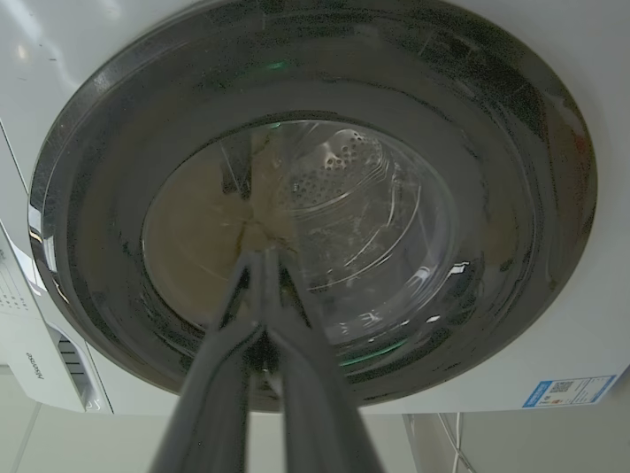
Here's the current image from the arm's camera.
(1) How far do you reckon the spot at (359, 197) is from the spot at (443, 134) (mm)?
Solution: Looks like 132 mm.
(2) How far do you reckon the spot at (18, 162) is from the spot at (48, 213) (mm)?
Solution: Looks like 69 mm.
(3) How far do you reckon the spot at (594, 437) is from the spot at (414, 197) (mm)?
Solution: Looks like 592 mm.
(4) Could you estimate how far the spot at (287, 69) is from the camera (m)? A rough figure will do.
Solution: Close to 0.30 m.
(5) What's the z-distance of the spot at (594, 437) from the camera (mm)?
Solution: Approximately 751 mm.
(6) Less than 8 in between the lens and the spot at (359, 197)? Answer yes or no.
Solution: No.
